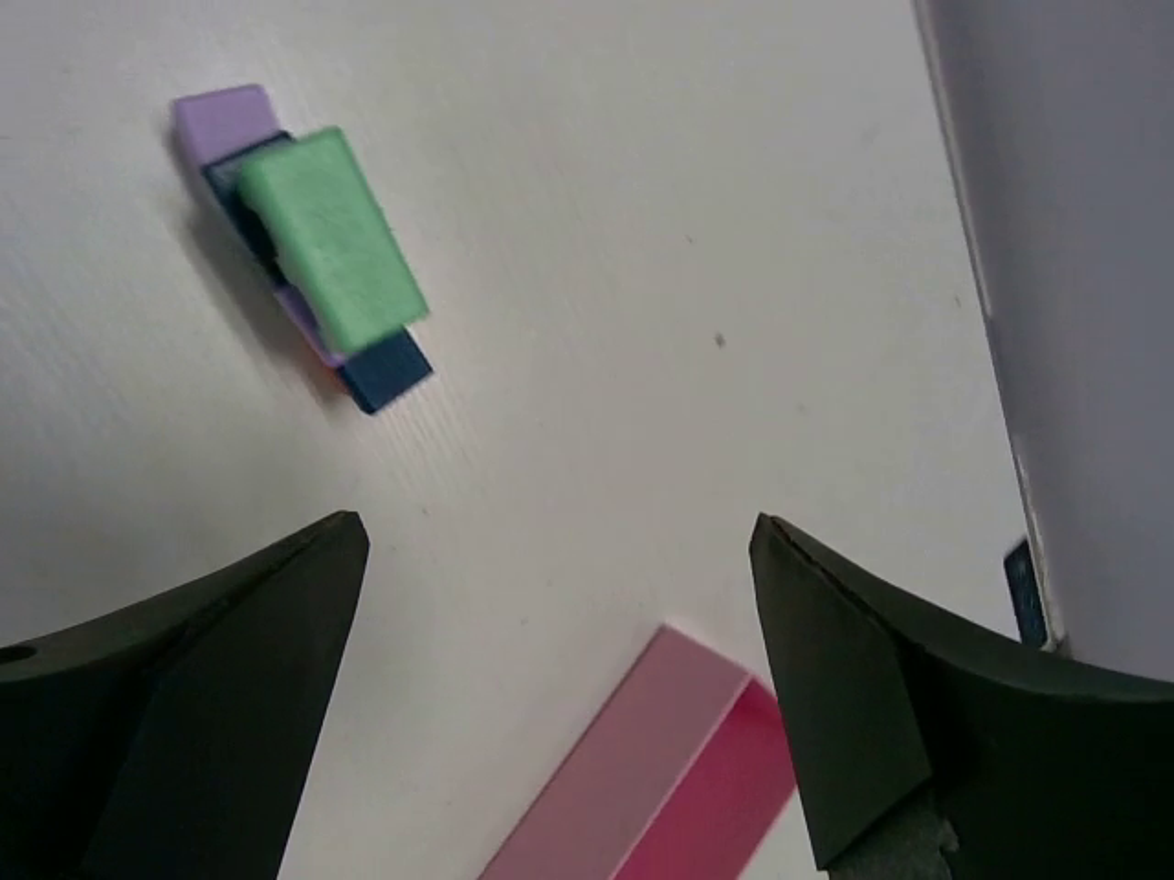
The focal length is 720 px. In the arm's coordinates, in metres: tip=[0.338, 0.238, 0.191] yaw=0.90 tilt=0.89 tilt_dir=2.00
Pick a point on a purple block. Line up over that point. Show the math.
Purple block: at (217, 123)
Where the gripper would land: (367, 444)
Gap right in the image ≈ -0.053 m
Gap up in the image ≈ 0.114 m
Image right, in the arm's axes = (cos(yaw), sin(yaw)) = (cos(0.90), sin(0.90)) = (0.622, 0.783)
Image up, in the arm's axes = (-sin(yaw), cos(yaw)) = (-0.783, 0.622)
Move = gap right × image right + gap up × image up = -0.053 × (0.622, 0.783) + 0.114 × (-0.783, 0.622) = (-0.122, 0.029) m
New position = tip + move = (0.338, 0.238) + (-0.122, 0.029) = (0.216, 0.267) m
Length of the move = √((-0.122)² + 0.029²) = 0.125 m
Lined up already (within 0.02 m)? 0.125 ≥ 0.02, so no
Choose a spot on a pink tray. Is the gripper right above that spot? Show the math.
Pink tray: at (674, 783)
Where the gripper would land: (367, 444)
Gap right in the image ≈ 0.115 m
Gap up in the image ≈ -0.154 m
Image right, in the arm's axes = (cos(yaw), sin(yaw)) = (cos(0.90), sin(0.90)) = (0.622, 0.783)
Image up, in the arm's axes = (-sin(yaw), cos(yaw)) = (-0.783, 0.622)
Move = gap right × image right + gap up × image up = 0.115 × (0.622, 0.783) + (-0.154) × (-0.783, 0.622) = (0.192, -0.006) m
New position = tip + move = (0.338, 0.238) + (0.192, -0.006) = (0.530, 0.232) m
Length of the move = √(0.192² + (-0.006)²) = 0.192 m
Lined up (within 0.02 m)? 0.192 ≥ 0.02, so no
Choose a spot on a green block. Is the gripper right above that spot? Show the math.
Green block: at (307, 191)
Where the gripper would land: (367, 444)
Gap right in the image ≈ -0.033 m
Gap up in the image ≈ 0.082 m
Image right, in the arm's axes = (cos(yaw), sin(yaw)) = (cos(0.90), sin(0.90)) = (0.622, 0.783)
Image up, in the arm's axes = (-sin(yaw), cos(yaw)) = (-0.783, 0.622)
Move = gap right × image right + gap up × image up = -0.033 × (0.622, 0.783) + 0.082 × (-0.783, 0.622) = (-0.085, 0.025) m
New position = tip + move = (0.338, 0.238) + (-0.085, 0.025) = (0.253, 0.263) m
Length of the move = √((-0.085)² + 0.025²) = 0.089 m
Lined up (within 0.02 m)? 0.089 ≥ 0.02, so no
